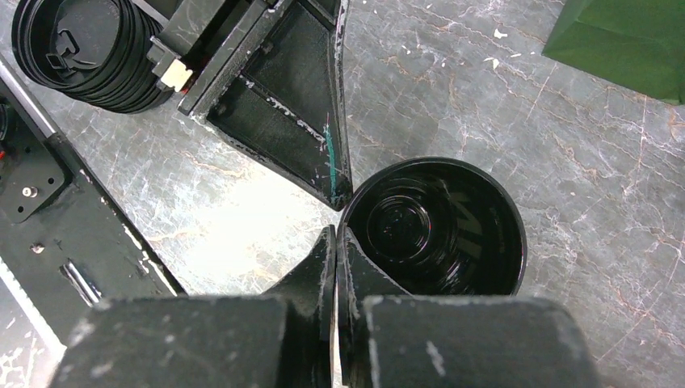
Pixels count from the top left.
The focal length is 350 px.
From where this photo was taken, how far away is the point at [203, 75]? I need it in centimeters. No need to be exact. Digits only. 12
Which of the point at [307, 89] or the point at [72, 26] is the shorter distance from the camera? point at [307, 89]
camera to the point at [199, 255] distance pls
I need it in centimeters. No need to be exact. Digits only. 31
